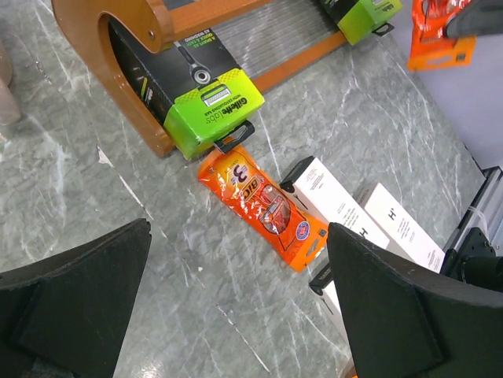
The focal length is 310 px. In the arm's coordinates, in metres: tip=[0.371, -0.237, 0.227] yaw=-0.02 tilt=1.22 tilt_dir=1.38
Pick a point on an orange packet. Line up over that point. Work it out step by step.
Orange packet: at (231, 175)
Where the gripper would land: (164, 260)
Offset right in the image ≈ 0.066 m
Offset up in the image ≈ 0.101 m
Image right, in the arm's axes = (cos(yaw), sin(yaw)) = (cos(-0.02), sin(-0.02)) = (1.000, -0.020)
Image up, in the arm's axes = (-sin(yaw), cos(yaw)) = (0.020, 1.000)
Move = offset right × image right + offset up × image up = 0.066 × (1.000, -0.020) + 0.101 × (0.020, 1.000) = (0.068, 0.100) m
Goal = tip + move = (0.371, -0.237) + (0.068, 0.100) = (0.439, -0.137) m
Length of the move = √(0.068² + 0.100²) = 0.121 m
Lined up before the move (within 0.02 m)? 0.121 ≥ 0.02, so no
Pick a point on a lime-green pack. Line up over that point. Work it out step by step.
Lime-green pack: at (192, 86)
Where the gripper would land: (164, 260)
Offset right in the image ≈ -0.001 m
Offset up in the image ≈ 0.166 m
Image right, in the arm's axes = (cos(yaw), sin(yaw)) = (cos(-0.02), sin(-0.02)) = (1.000, -0.020)
Image up, in the arm's axes = (-sin(yaw), cos(yaw)) = (0.020, 1.000)
Move = offset right × image right + offset up × image up = -0.001 × (1.000, -0.020) + 0.166 × (0.020, 1.000) = (0.002, 0.166) m
Goal = tip + move = (0.371, -0.237) + (0.002, 0.166) = (0.373, -0.071) m
Length of the move = √(0.002² + 0.166²) = 0.166 m
Lined up before the move (within 0.02 m)? 0.166 ≥ 0.02, so no
